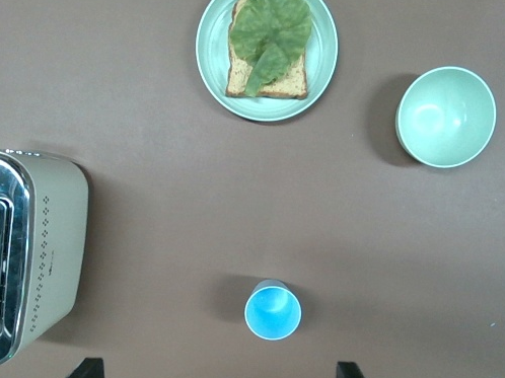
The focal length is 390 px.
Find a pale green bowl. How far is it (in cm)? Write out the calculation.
Pixel: (446, 116)
Opposite edges: (403, 95), (489, 138)
Apparent span = √((489 - 403)² + (138 - 95)²) = 96 px
Physical span ≈ 13.4 cm
Depth = focal length · physical span / apparent span = 390 · 13.4 / 96 = 54.4 cm
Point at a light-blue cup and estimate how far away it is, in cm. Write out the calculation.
Pixel: (273, 310)
Opposite edges: (252, 331), (291, 291)
Apparent span = √((291 - 252)² + (331 - 291)²) = 56 px
Physical span ≈ 8.6 cm
Depth = focal length · physical span / apparent span = 390 · 8.6 / 56 = 59.9 cm
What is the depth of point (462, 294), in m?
0.624
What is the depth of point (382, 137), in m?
0.590
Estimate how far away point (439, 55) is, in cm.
57.4
